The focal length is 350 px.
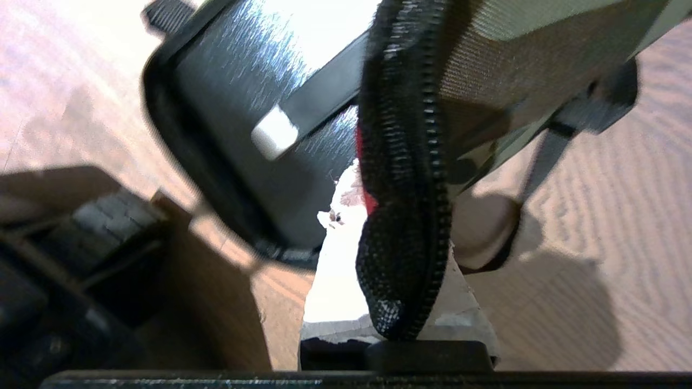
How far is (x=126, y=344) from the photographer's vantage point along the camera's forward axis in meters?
0.258

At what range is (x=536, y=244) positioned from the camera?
0.373 meters

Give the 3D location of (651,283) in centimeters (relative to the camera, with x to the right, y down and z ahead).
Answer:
(32.1, 9.2, 36.3)

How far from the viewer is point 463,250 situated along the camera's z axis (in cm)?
38.9

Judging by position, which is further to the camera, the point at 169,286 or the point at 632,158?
the point at 169,286

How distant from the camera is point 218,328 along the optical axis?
1.571 ft

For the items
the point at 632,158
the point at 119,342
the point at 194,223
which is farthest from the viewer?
the point at 194,223

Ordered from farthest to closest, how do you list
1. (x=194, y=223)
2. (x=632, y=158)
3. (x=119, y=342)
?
1. (x=194, y=223)
2. (x=632, y=158)
3. (x=119, y=342)

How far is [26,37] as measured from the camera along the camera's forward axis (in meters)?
0.433

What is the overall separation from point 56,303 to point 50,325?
0.015 meters

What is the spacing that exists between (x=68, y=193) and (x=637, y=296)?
28.14 inches

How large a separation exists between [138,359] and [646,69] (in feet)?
1.664

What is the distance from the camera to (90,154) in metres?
0.455

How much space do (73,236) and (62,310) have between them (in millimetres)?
100

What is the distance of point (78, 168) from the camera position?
46.4cm

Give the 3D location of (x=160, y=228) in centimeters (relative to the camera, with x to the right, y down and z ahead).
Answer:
(-21.3, 3.7, 39.6)

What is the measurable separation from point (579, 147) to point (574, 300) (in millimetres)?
168

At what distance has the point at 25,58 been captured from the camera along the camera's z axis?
0.441m

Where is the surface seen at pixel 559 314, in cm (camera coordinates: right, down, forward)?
(23.7, 13.2, 38.5)

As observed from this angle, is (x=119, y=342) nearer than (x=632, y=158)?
Yes

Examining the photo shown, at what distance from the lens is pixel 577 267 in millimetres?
372

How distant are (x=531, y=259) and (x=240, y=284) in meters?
0.354

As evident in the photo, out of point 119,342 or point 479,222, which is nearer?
point 119,342
